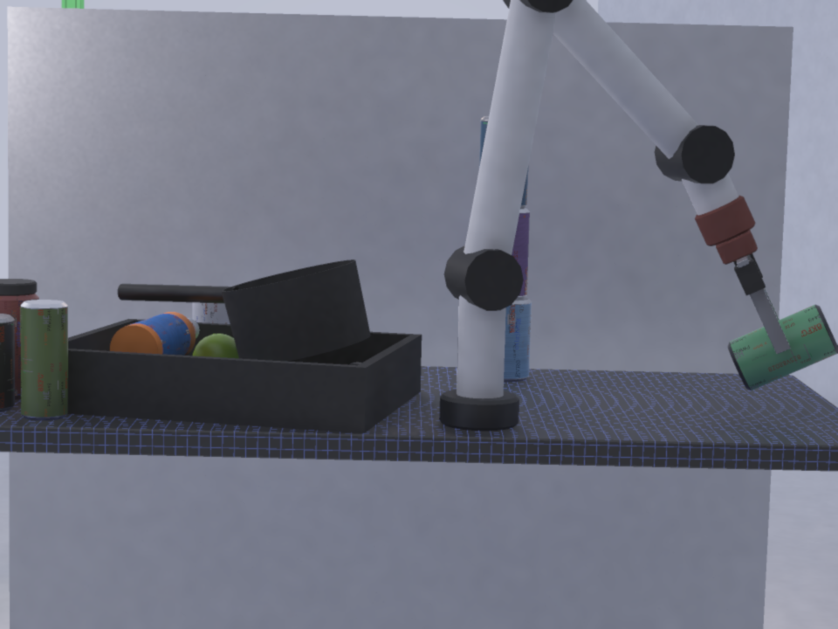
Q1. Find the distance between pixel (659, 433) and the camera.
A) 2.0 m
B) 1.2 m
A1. A)

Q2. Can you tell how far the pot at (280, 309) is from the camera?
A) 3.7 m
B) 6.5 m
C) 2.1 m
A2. C)

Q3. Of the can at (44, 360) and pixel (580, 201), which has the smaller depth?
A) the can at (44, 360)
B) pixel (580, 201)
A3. A)

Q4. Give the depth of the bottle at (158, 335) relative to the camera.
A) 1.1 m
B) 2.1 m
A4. B)

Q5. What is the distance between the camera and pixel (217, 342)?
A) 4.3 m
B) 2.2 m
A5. B)

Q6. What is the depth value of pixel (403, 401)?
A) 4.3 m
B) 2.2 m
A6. B)

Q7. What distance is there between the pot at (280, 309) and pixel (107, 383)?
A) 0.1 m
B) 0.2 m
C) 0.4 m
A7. B)

